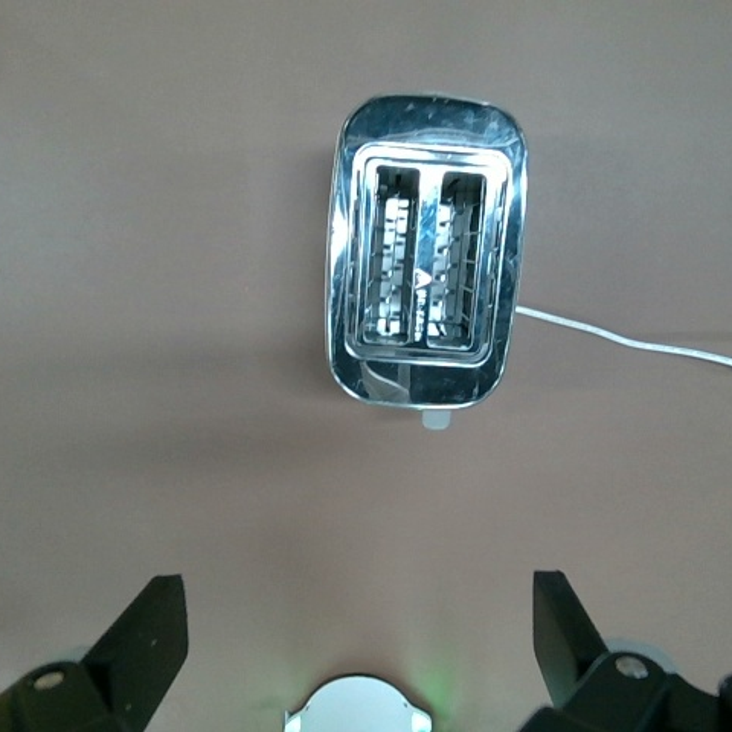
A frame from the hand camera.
Prompt: Find the true width of the toaster. (Unit: centimeters) Digits only.
Response: 15.7

Prompt: How much does the toaster measure along its longest side in centimeters? Digits only.
Response: 24.6

Prompt: Give me the range from the camera to the toaster. (Unit: centimeters) Digits only.
Response: 47.3

